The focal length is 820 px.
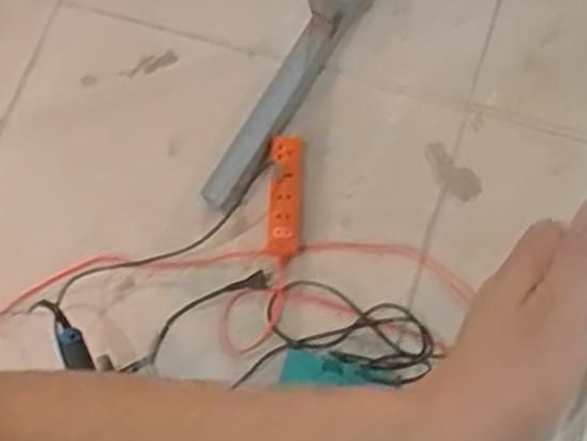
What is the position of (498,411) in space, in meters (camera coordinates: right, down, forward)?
(0.086, 0.080, 0.341)

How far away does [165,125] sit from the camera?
149.8 cm

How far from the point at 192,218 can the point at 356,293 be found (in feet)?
1.068

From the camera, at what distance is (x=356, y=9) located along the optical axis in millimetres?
1529

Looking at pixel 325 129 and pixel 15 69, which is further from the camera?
pixel 15 69

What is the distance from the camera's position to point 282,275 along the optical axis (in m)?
1.392

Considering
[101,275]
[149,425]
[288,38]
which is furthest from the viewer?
[288,38]

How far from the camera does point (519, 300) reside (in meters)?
0.363

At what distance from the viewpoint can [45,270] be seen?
1.462 meters

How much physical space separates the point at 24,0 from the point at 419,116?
2.763 ft

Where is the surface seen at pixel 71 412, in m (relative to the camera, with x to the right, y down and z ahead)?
(-0.088, 0.077, 0.331)

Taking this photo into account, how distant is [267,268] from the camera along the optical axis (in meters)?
1.394

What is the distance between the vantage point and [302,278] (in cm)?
138.9

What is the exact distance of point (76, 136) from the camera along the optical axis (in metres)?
1.527

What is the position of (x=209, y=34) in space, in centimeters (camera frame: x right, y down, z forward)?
(-16.6, -36.6, 162.0)

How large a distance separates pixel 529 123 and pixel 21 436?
4.114ft

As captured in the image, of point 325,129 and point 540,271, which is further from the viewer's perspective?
point 325,129

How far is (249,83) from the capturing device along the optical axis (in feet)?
4.909

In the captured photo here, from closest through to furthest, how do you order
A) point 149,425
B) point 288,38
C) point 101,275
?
1. point 149,425
2. point 101,275
3. point 288,38

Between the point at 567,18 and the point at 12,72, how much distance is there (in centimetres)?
106.2

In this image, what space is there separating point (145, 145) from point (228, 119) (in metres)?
0.158

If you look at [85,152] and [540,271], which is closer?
[540,271]

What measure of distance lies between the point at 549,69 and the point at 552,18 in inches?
4.12
